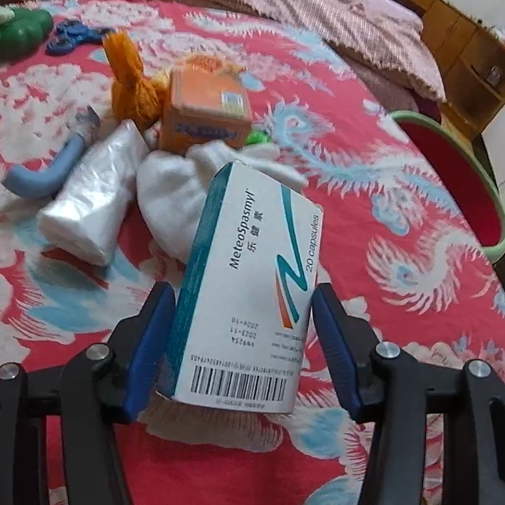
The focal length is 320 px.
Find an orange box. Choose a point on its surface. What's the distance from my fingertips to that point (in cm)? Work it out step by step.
Where the fingertips would meet: at (246, 291), depth ≈ 13.1 cm
Orange box: at (205, 107), depth ≈ 15.4 cm
Ahead = object depth - fingertip depth = 15.4 - 13.1 = 2.3 cm
Right of the fingertips ≈ -2.1 cm
Down from the fingertips ≈ -8.4 cm
Distance = √(ahead² + right² + down²) = √(2.3² + (-2.1)² + (-8.4)²) = 9.0 cm
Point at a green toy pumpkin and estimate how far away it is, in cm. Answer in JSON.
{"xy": [10, 34], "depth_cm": 19.5}
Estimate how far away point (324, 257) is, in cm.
18.6
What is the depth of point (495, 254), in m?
0.292
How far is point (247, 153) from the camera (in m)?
0.173
